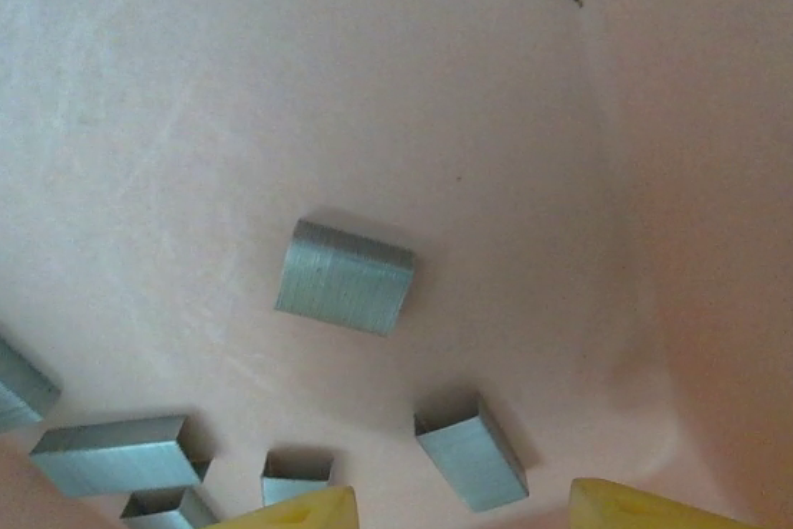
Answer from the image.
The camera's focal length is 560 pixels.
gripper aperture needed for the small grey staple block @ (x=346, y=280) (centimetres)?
1.8
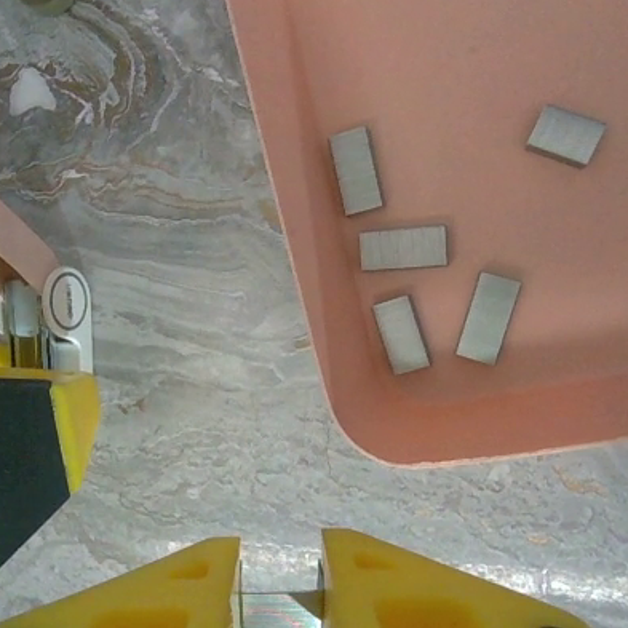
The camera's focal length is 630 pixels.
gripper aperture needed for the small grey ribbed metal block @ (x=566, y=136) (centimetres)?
1.7
